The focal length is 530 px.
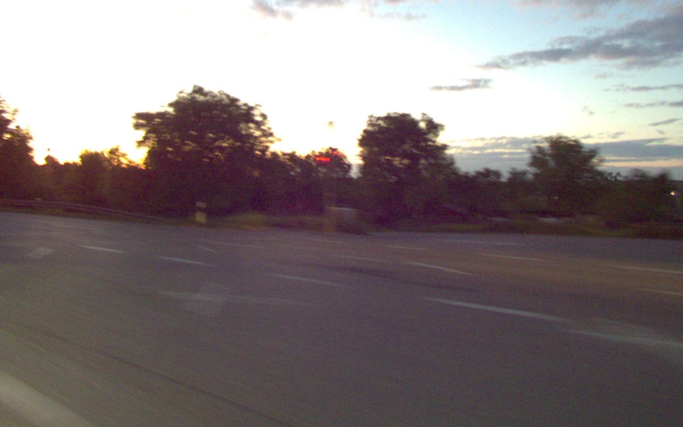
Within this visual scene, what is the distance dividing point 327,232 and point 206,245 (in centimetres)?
826

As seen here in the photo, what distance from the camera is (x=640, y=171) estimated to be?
42.5 meters

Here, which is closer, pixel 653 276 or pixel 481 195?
pixel 653 276

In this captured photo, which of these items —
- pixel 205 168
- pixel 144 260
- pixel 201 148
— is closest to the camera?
pixel 144 260

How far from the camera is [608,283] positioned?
31.5 feet

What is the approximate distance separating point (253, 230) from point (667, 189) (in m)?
33.0

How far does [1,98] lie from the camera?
49029 mm

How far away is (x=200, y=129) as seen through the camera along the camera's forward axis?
25.6m

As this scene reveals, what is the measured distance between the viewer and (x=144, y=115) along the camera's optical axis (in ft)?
92.0

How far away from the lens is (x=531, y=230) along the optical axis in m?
28.2

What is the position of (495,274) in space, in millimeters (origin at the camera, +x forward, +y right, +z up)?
(10418, 2886, -1102)

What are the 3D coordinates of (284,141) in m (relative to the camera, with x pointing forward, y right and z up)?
(49.79, -5.45, 6.62)

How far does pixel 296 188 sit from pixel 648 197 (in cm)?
4769

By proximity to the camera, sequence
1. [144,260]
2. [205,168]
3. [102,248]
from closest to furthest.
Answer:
1. [144,260]
2. [102,248]
3. [205,168]

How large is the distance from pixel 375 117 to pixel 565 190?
2350 centimetres

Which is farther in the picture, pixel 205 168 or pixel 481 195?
pixel 481 195

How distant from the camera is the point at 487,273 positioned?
10.5 m

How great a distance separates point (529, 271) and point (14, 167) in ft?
177

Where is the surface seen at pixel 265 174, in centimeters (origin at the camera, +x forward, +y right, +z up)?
(5131, -743, 371)

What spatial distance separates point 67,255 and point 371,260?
21.3 ft

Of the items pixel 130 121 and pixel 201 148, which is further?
pixel 201 148

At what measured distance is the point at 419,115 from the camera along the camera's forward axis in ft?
205

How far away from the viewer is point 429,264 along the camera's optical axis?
11.8 meters
